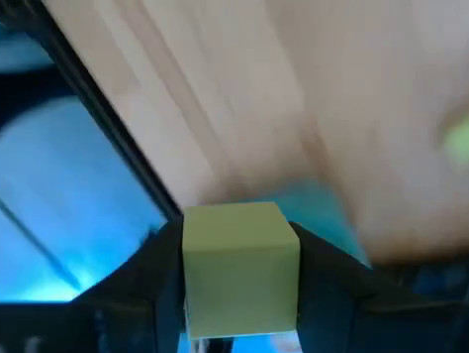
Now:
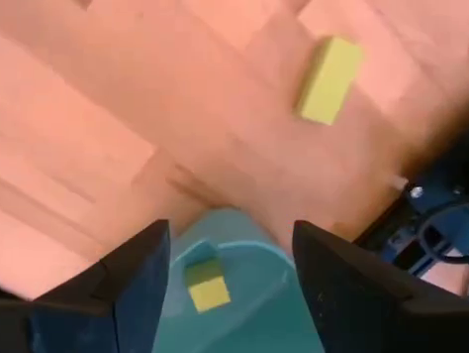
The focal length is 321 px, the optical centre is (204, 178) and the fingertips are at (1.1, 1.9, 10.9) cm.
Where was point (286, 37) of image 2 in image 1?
out of view
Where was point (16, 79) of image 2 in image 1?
out of view
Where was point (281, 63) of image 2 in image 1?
[455, 96]
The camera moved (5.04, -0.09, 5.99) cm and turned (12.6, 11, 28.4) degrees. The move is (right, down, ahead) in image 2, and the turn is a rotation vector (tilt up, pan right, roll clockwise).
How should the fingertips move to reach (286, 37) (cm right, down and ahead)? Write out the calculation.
In image 1: out of view, so can't triangulate
Depth ≈ 23.5 cm
Right of the camera = (x - centre x) * depth / focal length = (286 - 204) * 23.5 / 321 = 6.0 cm
Down from the camera = (y - centre y) * depth / focal length = (37 - 178) * 23.5 / 321 = -10.3 cm
Offset = (right, down, depth) - fingertips = (6.0, -10.3, 23.5) - (1.1, 1.9, 10.9) = (4.9, -12.2, 12.6) cm
Would closing now pinch that exact spot? no
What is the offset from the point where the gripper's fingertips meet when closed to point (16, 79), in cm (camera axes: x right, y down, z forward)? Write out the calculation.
In image 1: out of view, so can't triangulate
Depth ≈ 22.5 cm
Right of the camera = (x - centre x) * depth / focal length = (16 - 204) * 22.5 / 321 = -13.2 cm
Down from the camera = (y - centre y) * depth / focal length = (79 - 178) * 22.5 / 321 = -6.9 cm
Offset = (right, down, depth) - fingertips = (-13.2, -6.9, 22.5) - (1.1, 1.9, 10.9) = (-14.3, -8.8, 11.6) cm
Would closing now pinch that exact spot? no
